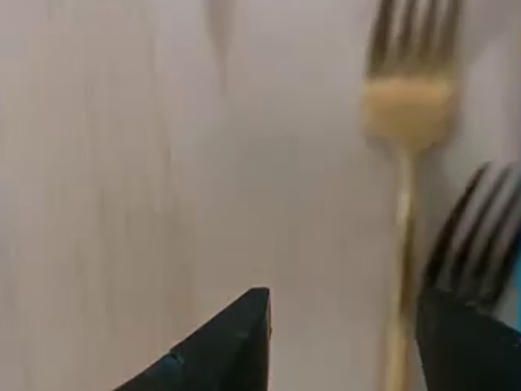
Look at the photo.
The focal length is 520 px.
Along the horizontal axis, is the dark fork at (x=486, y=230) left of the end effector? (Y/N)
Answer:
N
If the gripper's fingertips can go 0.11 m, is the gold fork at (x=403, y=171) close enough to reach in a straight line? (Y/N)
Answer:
Y
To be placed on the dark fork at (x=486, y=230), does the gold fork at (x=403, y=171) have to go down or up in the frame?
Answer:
down
